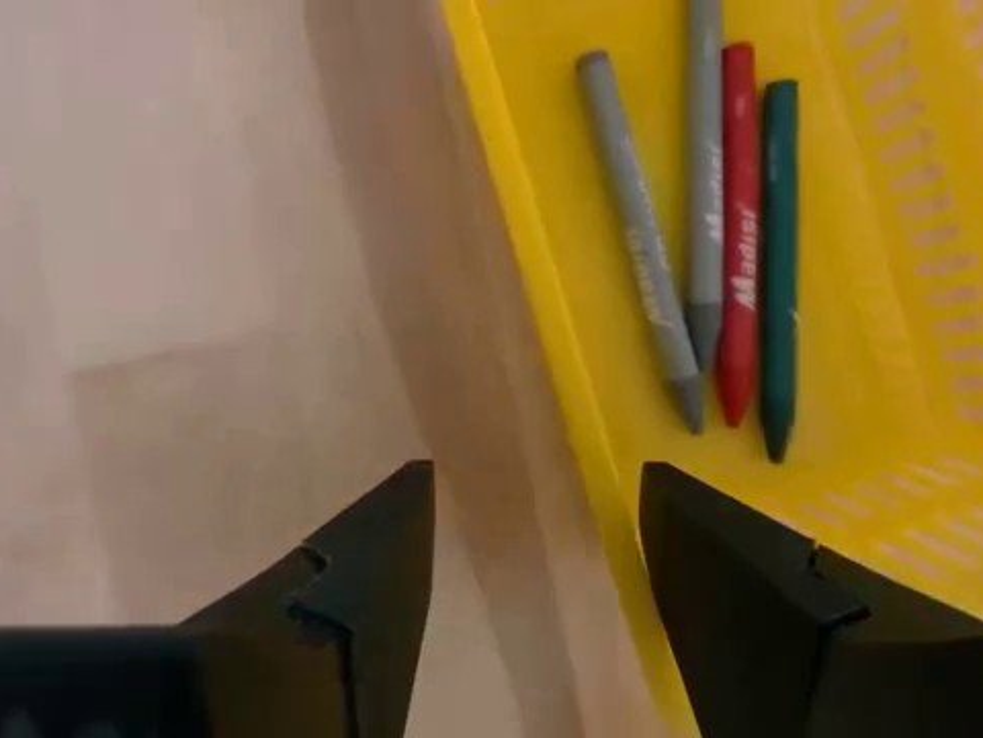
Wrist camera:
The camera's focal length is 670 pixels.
Input: Give the lateral move that would center the gripper on the red crayon near column 736, row 370. No need to be exact.
Output: 4 centimeters to the right
Input: Give the lateral move that would center the gripper on the yellow bin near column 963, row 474. No need to be exact.
Output: 9 centimeters to the right
Input: Give the lateral move that would center the gripper on the grey crayon near column 625, row 183. No need to be exact.
Output: 2 centimeters to the right
Input: Report the distance the red crayon near column 736, row 370 lies ahead of the fingertips along the gripper's heading. No need to be exact.
Output: 4 centimeters
Input: on the wrist cam picture how far up or down is the grey crayon near column 625, row 183 from where the fingers aim
No need to be exact.
Output: 4 centimeters up
Input: fingertips to the yellow bin, forward component along the gripper's axis only? No need to be exact.
Output: 3 centimeters
